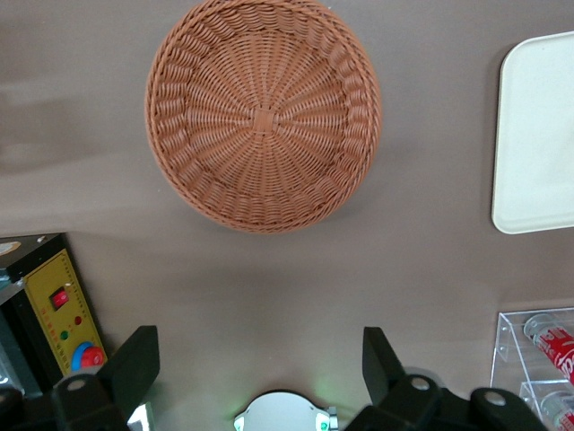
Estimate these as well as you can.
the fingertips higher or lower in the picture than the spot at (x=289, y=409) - higher
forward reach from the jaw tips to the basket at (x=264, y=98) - 32.3 cm
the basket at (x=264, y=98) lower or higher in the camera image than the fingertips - higher
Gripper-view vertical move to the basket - up
